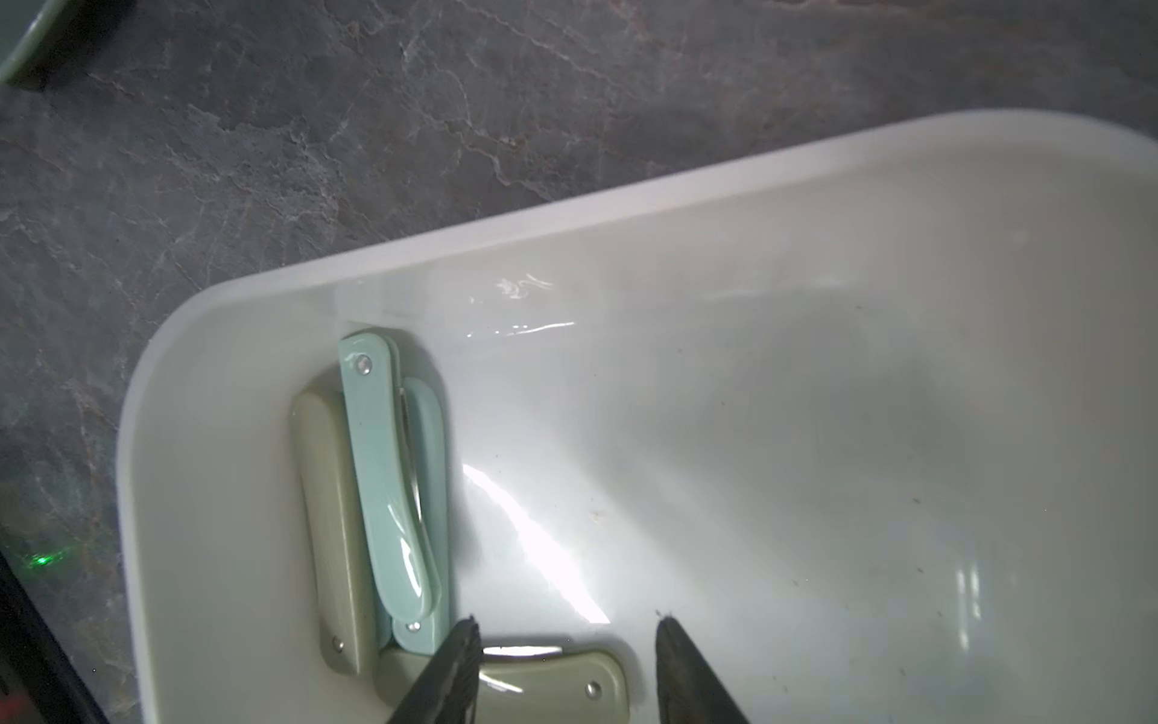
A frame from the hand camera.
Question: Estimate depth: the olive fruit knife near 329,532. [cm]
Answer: Approx. 14.8cm

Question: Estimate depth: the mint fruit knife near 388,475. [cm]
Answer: Approx. 14.2cm

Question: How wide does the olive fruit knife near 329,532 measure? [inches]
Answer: Approx. 0.8in

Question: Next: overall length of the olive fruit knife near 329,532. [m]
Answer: Approx. 0.100m

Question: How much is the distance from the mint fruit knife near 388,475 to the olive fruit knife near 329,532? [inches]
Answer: Approx. 1.3in

